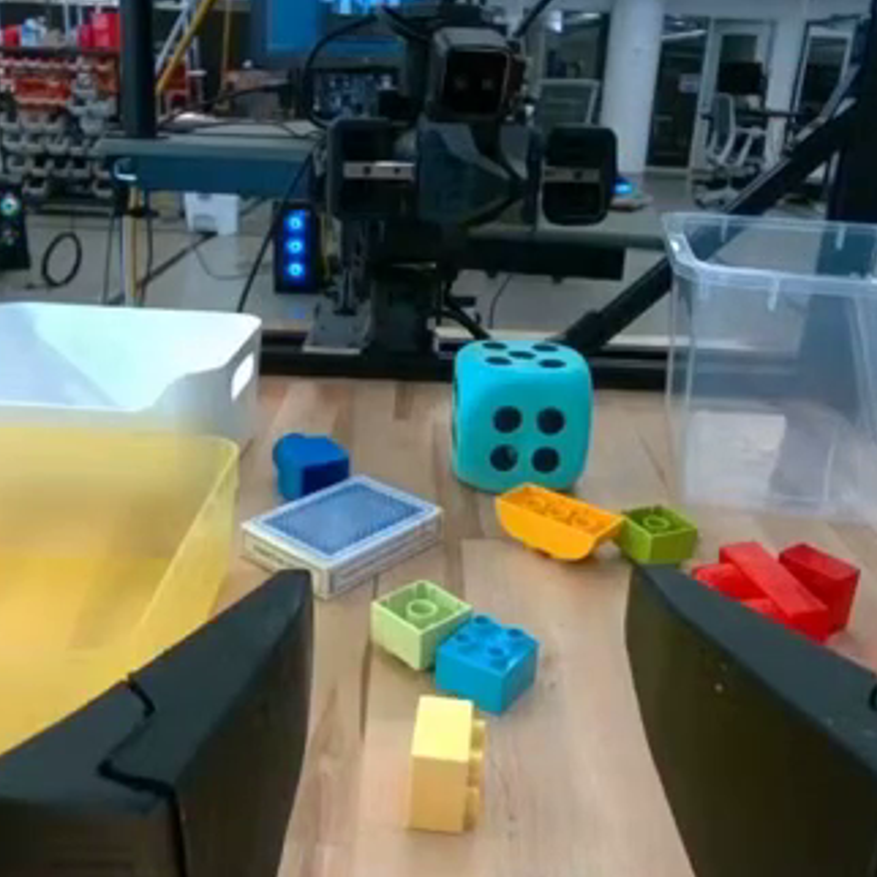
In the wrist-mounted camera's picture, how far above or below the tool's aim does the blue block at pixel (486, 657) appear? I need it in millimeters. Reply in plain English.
The blue block at pixel (486, 657) is 148 mm down.

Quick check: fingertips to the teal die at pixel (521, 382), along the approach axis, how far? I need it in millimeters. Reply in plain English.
Around 410 mm to go.

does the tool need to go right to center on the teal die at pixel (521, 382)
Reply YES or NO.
YES.

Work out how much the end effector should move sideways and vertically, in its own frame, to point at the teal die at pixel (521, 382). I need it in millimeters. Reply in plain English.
In the gripper's frame, pointing the fingers straight at the teal die at pixel (521, 382) calls for a shift of 60 mm to the right and 88 mm down.

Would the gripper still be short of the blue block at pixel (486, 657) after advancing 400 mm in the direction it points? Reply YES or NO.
NO.

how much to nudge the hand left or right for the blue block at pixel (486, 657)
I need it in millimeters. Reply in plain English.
About 24 mm to the right.

